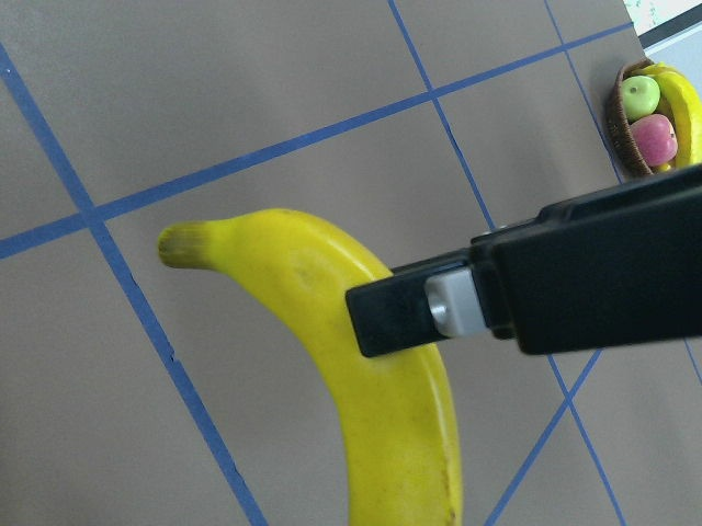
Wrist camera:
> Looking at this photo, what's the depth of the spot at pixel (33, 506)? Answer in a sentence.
The spot at pixel (33, 506) has a depth from the camera of 10.5 inches.
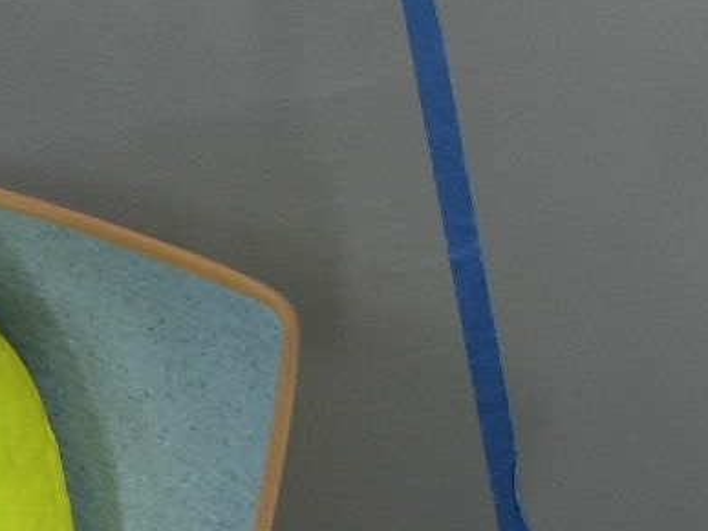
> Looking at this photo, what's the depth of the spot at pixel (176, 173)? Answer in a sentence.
The spot at pixel (176, 173) has a depth from the camera of 10.6 inches.
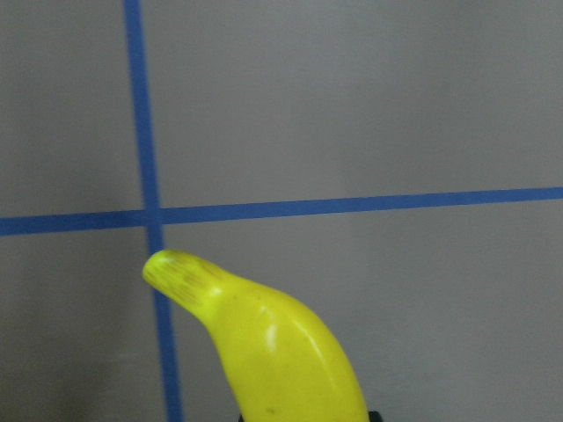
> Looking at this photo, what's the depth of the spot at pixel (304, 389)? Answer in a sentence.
The spot at pixel (304, 389) has a depth from the camera of 4.8 inches.
